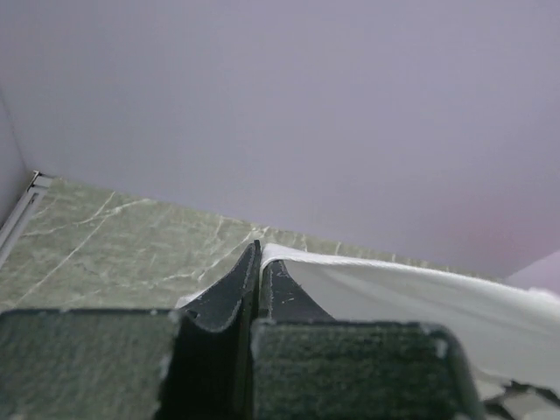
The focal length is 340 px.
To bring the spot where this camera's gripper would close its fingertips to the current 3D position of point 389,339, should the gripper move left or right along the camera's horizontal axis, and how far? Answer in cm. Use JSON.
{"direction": "right", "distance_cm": 1.6}

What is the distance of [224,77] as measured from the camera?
0.501 m

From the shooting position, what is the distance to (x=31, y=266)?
0.572 meters

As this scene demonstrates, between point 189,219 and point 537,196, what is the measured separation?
2.321 feet

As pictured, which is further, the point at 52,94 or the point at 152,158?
the point at 152,158

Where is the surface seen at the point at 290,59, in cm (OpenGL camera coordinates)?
(1.6, 21.2, -47.5)

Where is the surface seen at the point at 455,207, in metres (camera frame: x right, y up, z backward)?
(0.368, 0.009, -0.710)

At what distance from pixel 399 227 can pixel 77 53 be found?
0.680 meters

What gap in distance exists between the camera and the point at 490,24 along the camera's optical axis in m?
0.427

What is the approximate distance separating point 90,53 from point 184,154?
210mm

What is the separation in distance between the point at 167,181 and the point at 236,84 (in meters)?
0.269

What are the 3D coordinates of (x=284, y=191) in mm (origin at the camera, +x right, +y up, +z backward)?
(12, 42, -692)

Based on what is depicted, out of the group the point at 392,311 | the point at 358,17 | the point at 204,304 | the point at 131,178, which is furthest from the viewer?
the point at 131,178

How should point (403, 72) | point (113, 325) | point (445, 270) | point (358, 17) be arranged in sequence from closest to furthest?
point (113, 325)
point (358, 17)
point (403, 72)
point (445, 270)

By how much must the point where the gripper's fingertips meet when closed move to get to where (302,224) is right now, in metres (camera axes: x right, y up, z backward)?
(0.059, -0.010, -0.625)

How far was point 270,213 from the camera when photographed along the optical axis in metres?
0.747

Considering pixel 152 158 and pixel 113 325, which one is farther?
pixel 152 158

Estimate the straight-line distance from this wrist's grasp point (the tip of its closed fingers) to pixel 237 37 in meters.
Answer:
0.398

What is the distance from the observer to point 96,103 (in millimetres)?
550

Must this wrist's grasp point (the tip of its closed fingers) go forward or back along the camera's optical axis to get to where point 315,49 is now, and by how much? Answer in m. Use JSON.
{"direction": "forward", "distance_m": 0.312}

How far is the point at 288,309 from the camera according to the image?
0.080m

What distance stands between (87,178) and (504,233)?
91.2cm

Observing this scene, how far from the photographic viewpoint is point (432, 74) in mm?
482

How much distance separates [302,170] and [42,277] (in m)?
0.485

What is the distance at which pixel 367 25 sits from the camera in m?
0.435

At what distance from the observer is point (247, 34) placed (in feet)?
1.477
